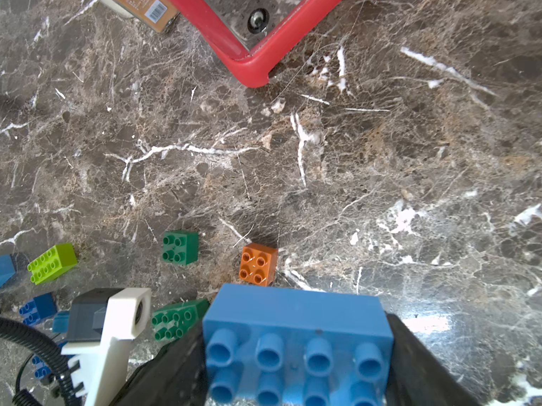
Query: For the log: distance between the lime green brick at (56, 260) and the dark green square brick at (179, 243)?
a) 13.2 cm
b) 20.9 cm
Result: b
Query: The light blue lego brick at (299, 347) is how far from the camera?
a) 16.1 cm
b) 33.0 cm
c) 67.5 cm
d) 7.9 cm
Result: d
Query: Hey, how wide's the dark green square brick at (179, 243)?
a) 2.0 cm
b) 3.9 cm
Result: b
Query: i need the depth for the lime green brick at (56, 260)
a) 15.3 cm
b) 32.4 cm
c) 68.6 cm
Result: b
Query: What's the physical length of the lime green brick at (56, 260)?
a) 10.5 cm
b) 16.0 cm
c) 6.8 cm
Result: c
